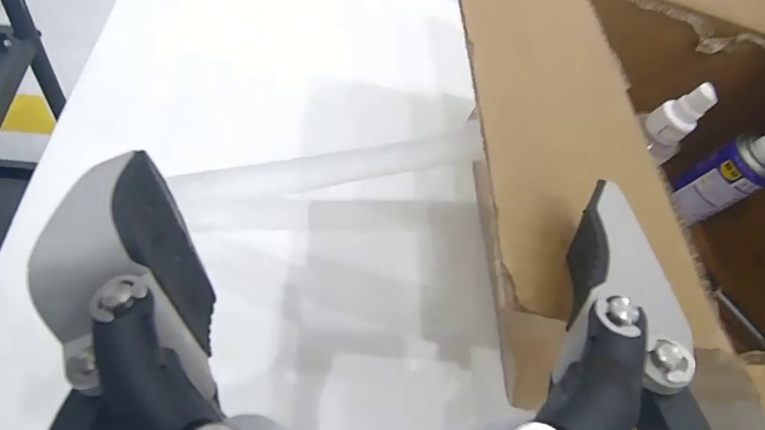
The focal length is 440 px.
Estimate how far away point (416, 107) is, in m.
0.406
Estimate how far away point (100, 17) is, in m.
1.137
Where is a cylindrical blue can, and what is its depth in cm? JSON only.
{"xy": [723, 173], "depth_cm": 34.8}
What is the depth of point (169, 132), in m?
0.321
